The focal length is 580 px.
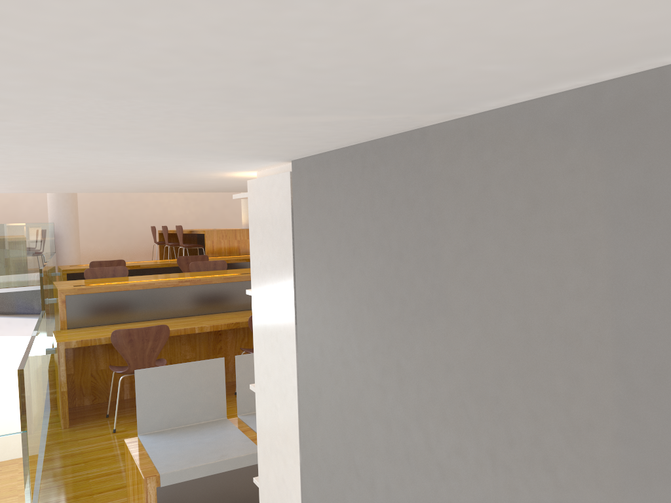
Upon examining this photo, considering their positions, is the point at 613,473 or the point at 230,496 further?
the point at 230,496

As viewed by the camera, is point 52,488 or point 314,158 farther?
point 52,488

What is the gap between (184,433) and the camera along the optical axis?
2896mm

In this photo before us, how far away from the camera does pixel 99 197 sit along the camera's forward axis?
10.9 m

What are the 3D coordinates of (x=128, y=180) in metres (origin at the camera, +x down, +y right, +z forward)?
(-0.26, -0.75, 2.11)

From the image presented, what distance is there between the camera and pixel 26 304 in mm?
7323

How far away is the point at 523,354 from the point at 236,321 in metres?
3.87

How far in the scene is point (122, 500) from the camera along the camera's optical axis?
2.94 meters

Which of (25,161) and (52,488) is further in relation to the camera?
(52,488)

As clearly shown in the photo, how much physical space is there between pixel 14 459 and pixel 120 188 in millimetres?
1273

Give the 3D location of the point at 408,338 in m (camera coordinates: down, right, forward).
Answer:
(0.17, 0.15, 1.15)

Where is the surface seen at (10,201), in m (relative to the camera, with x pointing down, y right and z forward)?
(-0.88, -5.70, 10.21)

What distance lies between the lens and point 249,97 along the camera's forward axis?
30.7 inches

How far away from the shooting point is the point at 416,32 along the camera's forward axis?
0.53m

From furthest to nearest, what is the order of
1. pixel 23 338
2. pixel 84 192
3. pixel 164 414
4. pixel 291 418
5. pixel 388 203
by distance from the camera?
pixel 23 338, pixel 164 414, pixel 84 192, pixel 291 418, pixel 388 203

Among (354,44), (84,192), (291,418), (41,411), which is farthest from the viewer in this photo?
(41,411)

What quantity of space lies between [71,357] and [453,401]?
412 cm

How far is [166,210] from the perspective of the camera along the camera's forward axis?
11494 mm

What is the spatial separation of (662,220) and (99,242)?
37.1 feet

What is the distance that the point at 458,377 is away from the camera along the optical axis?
103 centimetres

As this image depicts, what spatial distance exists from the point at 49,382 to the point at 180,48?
4535mm

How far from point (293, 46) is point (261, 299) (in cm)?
136

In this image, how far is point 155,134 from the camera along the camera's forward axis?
107cm
